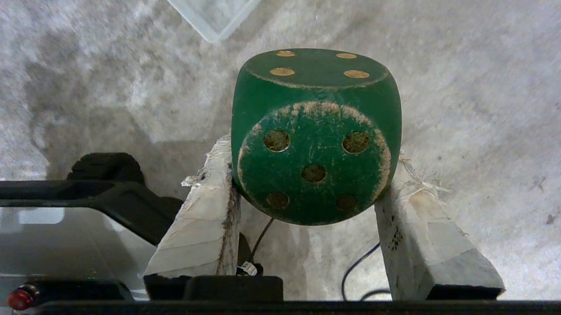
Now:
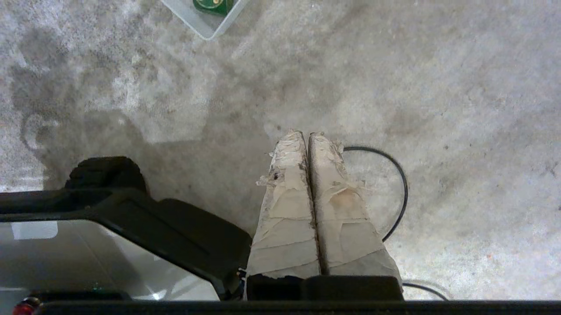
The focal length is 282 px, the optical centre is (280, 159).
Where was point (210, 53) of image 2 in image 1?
[216, 57]
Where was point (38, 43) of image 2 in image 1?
[50, 39]
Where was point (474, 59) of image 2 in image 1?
[468, 74]
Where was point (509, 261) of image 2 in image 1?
[498, 273]
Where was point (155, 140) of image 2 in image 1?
[157, 138]
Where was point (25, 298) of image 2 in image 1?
[22, 285]
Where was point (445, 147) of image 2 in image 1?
[438, 157]
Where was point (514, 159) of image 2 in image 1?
[504, 172]
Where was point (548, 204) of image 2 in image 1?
[536, 218]
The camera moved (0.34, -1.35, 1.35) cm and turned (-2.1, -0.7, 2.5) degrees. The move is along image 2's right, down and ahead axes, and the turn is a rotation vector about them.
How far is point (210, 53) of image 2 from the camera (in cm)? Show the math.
Same point in image 1: (216, 57)
Lens distortion: small
Corrected for the turn = (216, 57) rotated by (2.1, 0.7, -2.5) degrees = (214, 48)
Shift in y = 48 - 53 = -5 px, too small to triangulate
Estimated depth: about 47.2 cm
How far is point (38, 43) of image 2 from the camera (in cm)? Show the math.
Same point in image 1: (50, 39)
Lens distortion: small
Corrected for the turn = (50, 39) rotated by (2.1, 0.7, -2.5) degrees = (47, 38)
Shift in x = 47 - 38 = 9 px, too small to triangulate
Estimated depth: about 48.1 cm
